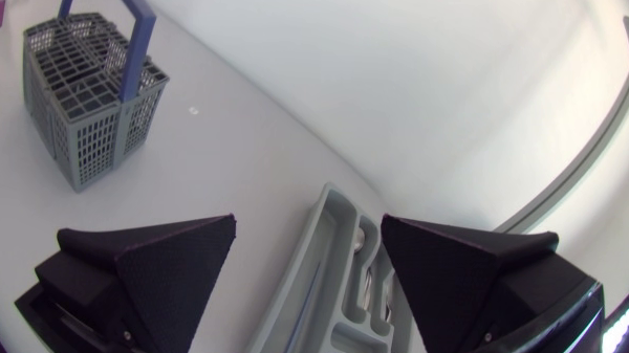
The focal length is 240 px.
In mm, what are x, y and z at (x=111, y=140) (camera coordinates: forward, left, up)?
(187, 220, 34)

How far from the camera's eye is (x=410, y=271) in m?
0.080

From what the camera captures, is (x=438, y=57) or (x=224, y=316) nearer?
(x=224, y=316)

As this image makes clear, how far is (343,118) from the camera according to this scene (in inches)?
25.95

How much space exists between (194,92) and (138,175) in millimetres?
247

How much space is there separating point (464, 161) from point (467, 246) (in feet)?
2.467

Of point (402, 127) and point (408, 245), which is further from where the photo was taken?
point (402, 127)

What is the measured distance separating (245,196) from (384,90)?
0.455 m

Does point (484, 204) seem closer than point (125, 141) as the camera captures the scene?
No

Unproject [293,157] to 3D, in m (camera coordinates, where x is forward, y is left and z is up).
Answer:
(0.536, 0.048, 0.042)

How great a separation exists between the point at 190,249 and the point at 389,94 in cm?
63.3

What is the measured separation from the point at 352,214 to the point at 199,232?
406 mm

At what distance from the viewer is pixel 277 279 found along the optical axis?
1.035ft

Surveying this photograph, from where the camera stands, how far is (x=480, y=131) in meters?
0.592

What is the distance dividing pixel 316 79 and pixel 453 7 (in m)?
0.439

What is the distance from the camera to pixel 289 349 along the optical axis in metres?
0.248

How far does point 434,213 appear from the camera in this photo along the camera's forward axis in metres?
0.784

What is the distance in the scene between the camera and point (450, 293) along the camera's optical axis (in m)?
0.057

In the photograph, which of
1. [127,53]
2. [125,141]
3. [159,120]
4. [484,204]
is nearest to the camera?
[127,53]

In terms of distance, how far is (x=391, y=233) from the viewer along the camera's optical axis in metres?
0.094

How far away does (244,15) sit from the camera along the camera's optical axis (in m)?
0.530

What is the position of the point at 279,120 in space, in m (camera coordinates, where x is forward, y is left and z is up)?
(0.593, 0.090, 0.141)

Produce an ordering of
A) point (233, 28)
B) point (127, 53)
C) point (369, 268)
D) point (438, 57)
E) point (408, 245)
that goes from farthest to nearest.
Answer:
point (233, 28)
point (438, 57)
point (369, 268)
point (127, 53)
point (408, 245)
